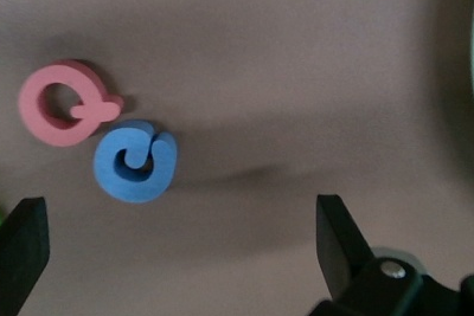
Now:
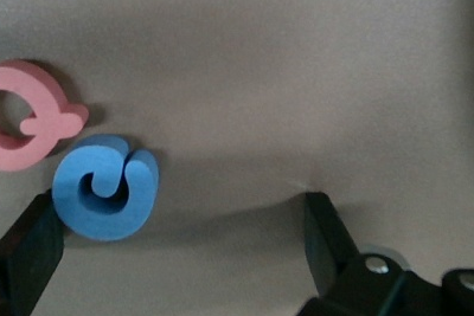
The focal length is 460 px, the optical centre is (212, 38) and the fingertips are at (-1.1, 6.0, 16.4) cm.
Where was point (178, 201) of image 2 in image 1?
[193, 172]
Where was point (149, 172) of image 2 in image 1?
[170, 149]
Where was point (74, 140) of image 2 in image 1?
[112, 123]
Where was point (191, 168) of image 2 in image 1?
[203, 147]
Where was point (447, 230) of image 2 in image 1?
[406, 202]
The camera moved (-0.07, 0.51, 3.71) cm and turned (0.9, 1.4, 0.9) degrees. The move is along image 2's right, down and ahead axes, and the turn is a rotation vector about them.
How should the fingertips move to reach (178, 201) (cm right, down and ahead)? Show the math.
Same point in image 1: (193, 172)
Lens distortion: small
Corrected for the turn = (193, 172) rotated by (-0.9, -1.4, -0.9) degrees = (184, 180)
Disparity in y = 180 - 201 = -21 px
Pixels from centre = 180 - 38 = 142 px
Depth = (focal length * move down - pixels from centre * move ahead) / disparity = (460 * 0.51 - 142 * 3.71) / (-21) = (234.6 - 526.82) / (-21) = -292.22 / (-21) = 13.9 cm
Right of the camera = (x - centre x) * depth / focal length = (178 - 212) * 13.9 / 460 = -1.0 cm
Down from the camera = (y - centre y) * depth / focal length = (201 - 38) * 13.9 / 460 = 4.9 cm
From the fingertips = (right, down, depth) - fingertips = (-1.0, 4.9, 13.9) - (-1.1, 6.0, 16.4) = (0.1, -1.1, -2.5) cm
Between the fingers? maybe
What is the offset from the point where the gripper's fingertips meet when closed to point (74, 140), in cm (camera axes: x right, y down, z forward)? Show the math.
Same point in image 1: (112, 123)
Lens distortion: small
Corrected for the turn = (112, 123) rotated by (-0.9, -1.4, -0.9) degrees = (101, 133)
Disparity in x = 101 - 74 = 27 px
Pixels from centre = 101 - 212 = -111 px
Depth = (focal length * move right - pixels from centre * move ahead) / disparity = (460 * (-0.07) - (-111) * 3.71) / 27 = (-32.2 - (-411.81)) / 27 = 379.61 / 27 = 14.1 cm
Right of the camera = (x - centre x) * depth / focal length = (74 - 212) * 14.1 / 460 = -4.2 cm
Down from the camera = (y - centre y) * depth / focal length = (140 - 38) * 14.1 / 460 = 3.1 cm
From the fingertips = (right, down, depth) - fingertips = (-4.2, 3.1, 14.1) - (-1.1, 6.0, 16.4) = (-3.1, -2.9, -2.3) cm
Between the fingers? no
